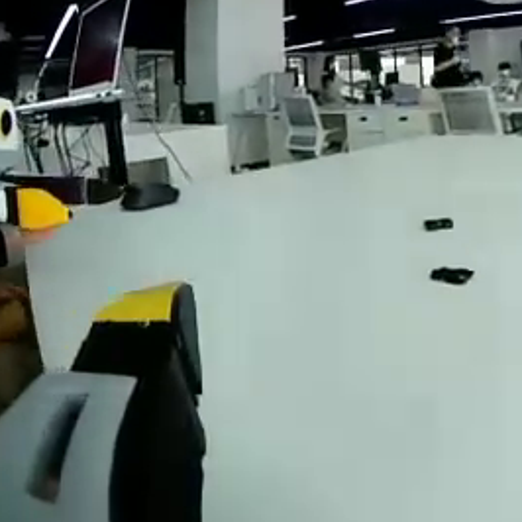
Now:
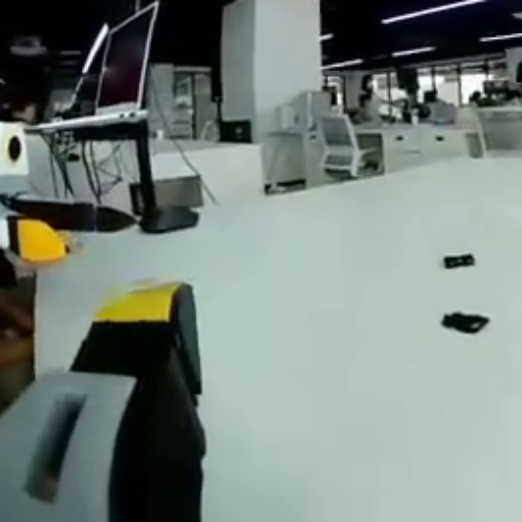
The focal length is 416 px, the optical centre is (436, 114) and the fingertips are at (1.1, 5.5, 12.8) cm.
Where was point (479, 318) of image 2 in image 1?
[464, 272]
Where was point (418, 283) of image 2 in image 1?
[400, 249]
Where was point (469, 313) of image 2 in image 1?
[455, 268]
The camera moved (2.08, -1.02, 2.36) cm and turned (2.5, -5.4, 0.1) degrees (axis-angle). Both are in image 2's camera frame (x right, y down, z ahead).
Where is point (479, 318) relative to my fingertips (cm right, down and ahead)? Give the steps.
In image 1: (464, 272)
Lens distortion: too large to triangulate
Estimated depth: about 28.3 cm
Right of the camera: about 3.2 cm
Down from the camera: about 15.4 cm
From the fingertips = (right, down, depth) - fingertips = (3.2, 15.4, 28.3) - (1.1, 5.5, 12.8) = (2.1, 9.9, 15.5) cm
If I closed now, would that point be between the fingertips? no
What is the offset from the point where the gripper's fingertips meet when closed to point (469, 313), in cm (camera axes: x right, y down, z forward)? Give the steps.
In image 1: (455, 268)
Lens distortion: too large to triangulate
Estimated depth: about 29.4 cm
Right of the camera: about 2.6 cm
Down from the camera: about 15.4 cm
From the fingertips = (right, down, depth) - fingertips = (2.6, 15.4, 29.4) - (1.1, 5.5, 12.8) = (1.5, 9.9, 16.6) cm
If I closed now, would that point be between the fingertips? no
